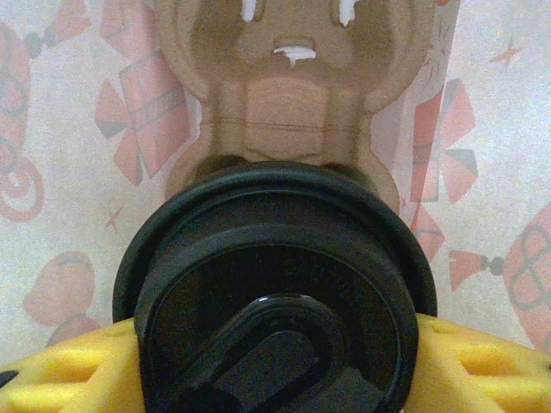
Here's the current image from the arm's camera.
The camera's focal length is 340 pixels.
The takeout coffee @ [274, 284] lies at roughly 7.4 centimeters from the camera.
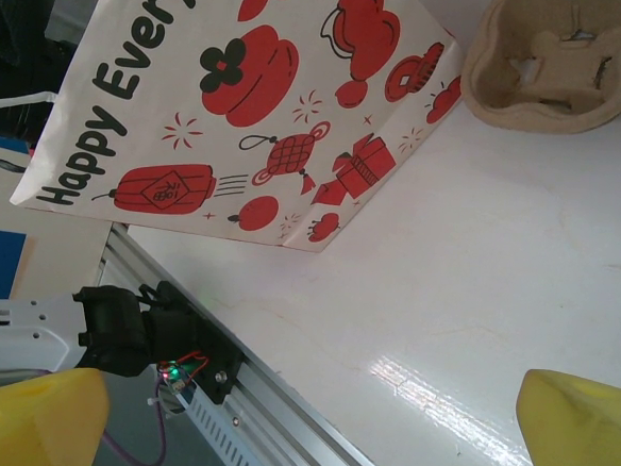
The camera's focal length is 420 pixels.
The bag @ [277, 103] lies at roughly 24.8 centimeters from the camera.
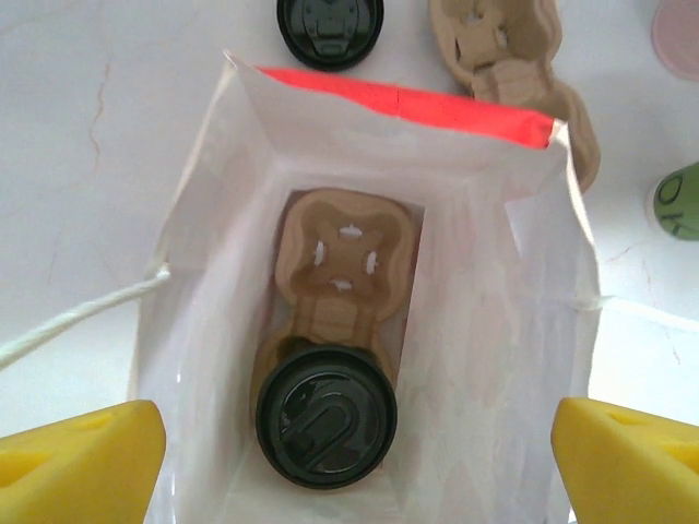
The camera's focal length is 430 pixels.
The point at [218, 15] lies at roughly 39.2 centimeters from the camera.
